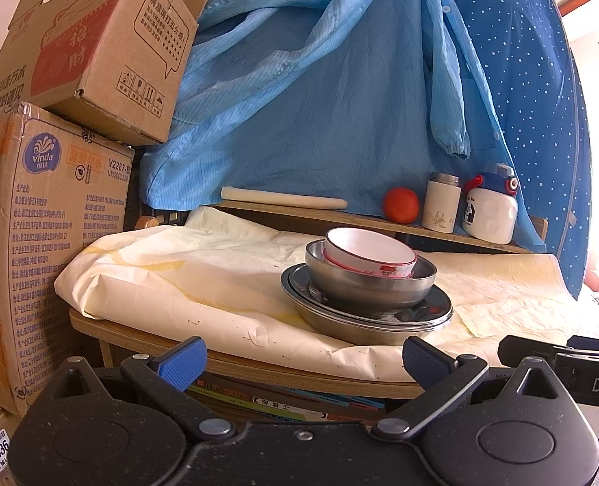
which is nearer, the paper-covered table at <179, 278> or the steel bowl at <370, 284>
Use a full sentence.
Weighing the paper-covered table at <179, 278> against the steel bowl at <370, 284> for camera distance, the nearer is the steel bowl.

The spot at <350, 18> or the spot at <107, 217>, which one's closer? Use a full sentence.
Measured from the camera, the closer of the spot at <107, 217> and the spot at <350, 18> is the spot at <107, 217>.

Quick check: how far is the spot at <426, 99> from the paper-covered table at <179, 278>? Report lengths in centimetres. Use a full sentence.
The spot at <426, 99> and the paper-covered table at <179, 278> are 52.1 cm apart.

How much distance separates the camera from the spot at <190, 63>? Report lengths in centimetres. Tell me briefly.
The depth of the spot at <190, 63> is 34.9 cm.

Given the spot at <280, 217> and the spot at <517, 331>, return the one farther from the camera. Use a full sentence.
As for the spot at <280, 217> and the spot at <517, 331>, the farther away is the spot at <280, 217>.

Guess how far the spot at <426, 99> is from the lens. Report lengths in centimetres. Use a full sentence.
Looking through the camera, the spot at <426, 99> is about 49.6 cm away.

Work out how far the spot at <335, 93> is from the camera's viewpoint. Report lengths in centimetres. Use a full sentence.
From the viewpoint of this photo, the spot at <335, 93> is 54.9 cm away.

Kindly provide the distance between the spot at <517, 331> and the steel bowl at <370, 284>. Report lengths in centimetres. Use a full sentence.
Measured in 3D, the distance from the spot at <517, 331> to the steel bowl at <370, 284> is 20.8 cm.

